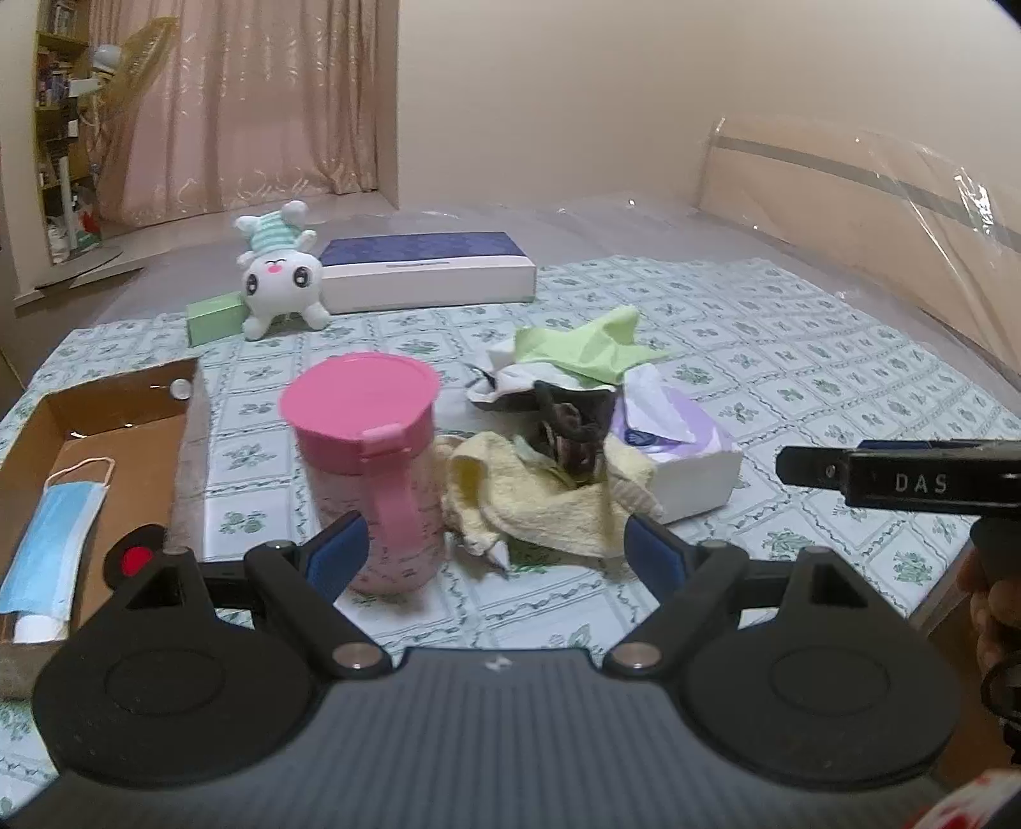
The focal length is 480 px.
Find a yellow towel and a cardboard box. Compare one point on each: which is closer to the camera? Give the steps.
Yellow towel: at (494, 496), depth ≈ 31.7 cm
Cardboard box: at (129, 418), depth ≈ 41.2 cm
Compare the depths: 31.7 < 41.2
Closer to the camera: yellow towel
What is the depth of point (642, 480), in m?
0.278
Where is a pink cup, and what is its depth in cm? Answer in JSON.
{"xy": [359, 412], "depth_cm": 24.1}
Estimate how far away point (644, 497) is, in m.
0.274
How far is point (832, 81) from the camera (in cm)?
105.9
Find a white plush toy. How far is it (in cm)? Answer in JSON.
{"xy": [281, 271], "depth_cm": 58.8}
